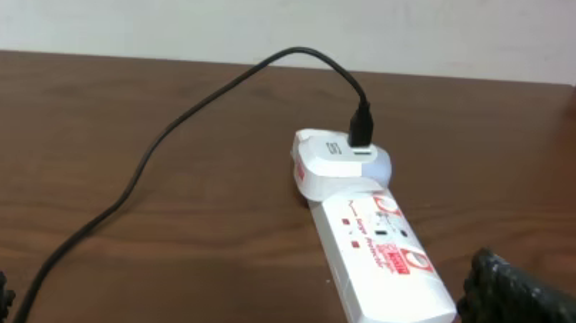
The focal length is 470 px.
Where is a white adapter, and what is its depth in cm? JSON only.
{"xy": [398, 302], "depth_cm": 27.3}
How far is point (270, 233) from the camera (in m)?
0.352
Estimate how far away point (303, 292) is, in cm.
30.7
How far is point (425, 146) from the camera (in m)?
0.479
